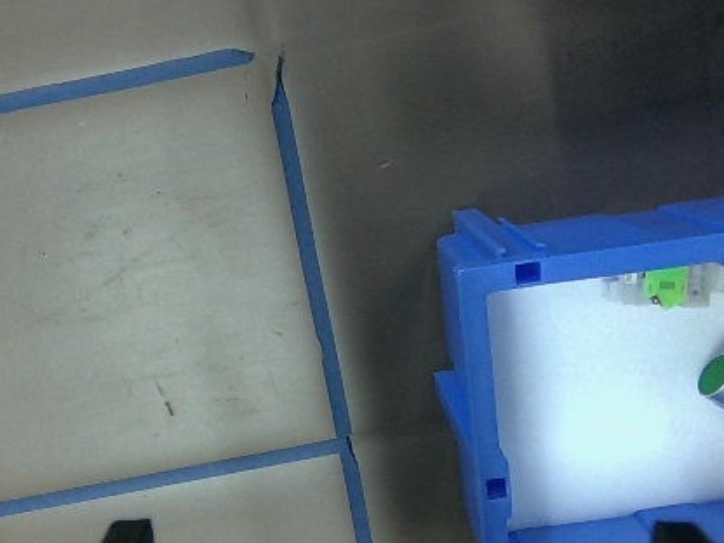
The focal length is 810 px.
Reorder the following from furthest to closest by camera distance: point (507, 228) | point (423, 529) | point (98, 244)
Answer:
point (423, 529) → point (98, 244) → point (507, 228)

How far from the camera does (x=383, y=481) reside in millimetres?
505

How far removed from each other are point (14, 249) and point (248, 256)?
0.136 meters

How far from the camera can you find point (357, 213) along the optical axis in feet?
1.528

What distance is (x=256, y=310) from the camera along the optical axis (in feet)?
1.560

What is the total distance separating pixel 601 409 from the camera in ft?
1.568

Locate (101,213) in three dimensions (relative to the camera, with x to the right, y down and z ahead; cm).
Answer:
(-15.0, -3.4, 45.7)

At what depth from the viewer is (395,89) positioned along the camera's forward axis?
451 mm

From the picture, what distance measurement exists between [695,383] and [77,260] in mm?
365

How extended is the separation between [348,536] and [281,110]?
0.270 meters

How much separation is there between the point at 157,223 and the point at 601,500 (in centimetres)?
31.0

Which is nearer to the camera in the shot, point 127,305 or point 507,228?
point 507,228

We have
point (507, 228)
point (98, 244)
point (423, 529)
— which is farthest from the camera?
point (423, 529)

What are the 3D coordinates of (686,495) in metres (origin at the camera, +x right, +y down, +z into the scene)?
(0.192, 0.133, 0.488)

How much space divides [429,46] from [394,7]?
0.092 ft

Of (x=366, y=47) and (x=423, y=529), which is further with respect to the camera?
(x=423, y=529)

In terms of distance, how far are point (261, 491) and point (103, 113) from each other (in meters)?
0.248

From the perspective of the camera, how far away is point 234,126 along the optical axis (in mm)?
451

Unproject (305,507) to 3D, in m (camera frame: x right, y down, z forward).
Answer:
(-0.036, 0.149, 0.506)

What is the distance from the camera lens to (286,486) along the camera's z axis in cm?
50.2

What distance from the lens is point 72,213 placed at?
0.456 m

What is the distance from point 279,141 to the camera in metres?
0.454
